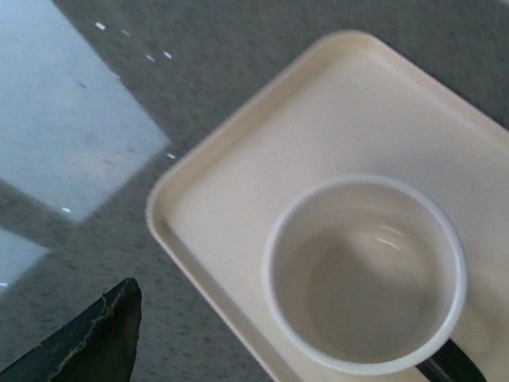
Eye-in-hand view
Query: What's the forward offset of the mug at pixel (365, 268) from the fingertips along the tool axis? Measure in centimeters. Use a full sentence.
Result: Counting only the direction the gripper points, the mug at pixel (365, 268) is ahead of the jaw tips by 19.5 cm.
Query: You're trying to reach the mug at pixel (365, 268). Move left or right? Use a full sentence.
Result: With respect to the fingers, the mug at pixel (365, 268) is located on the right.
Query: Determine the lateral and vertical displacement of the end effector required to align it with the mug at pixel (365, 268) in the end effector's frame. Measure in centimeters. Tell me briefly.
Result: Go 3.5 cm right and 15.5 cm down.
